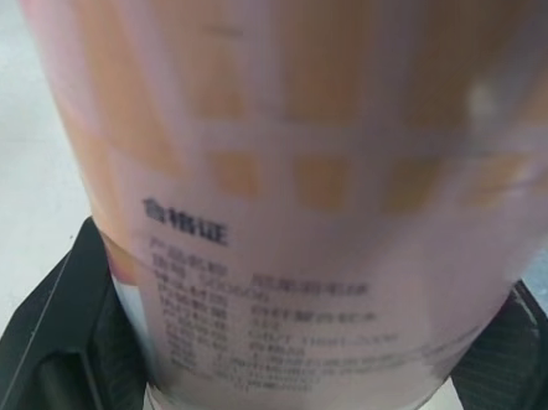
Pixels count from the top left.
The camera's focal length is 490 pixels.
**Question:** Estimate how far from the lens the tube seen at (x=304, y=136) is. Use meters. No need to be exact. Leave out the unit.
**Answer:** 0.05

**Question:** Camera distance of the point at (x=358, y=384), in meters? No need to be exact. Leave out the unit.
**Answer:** 0.06

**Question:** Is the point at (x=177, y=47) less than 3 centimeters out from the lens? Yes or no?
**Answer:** no

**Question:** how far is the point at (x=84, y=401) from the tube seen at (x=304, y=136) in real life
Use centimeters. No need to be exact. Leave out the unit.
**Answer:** 4

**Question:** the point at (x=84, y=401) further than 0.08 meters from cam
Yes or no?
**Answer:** no

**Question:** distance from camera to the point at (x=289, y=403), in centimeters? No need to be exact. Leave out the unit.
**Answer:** 6

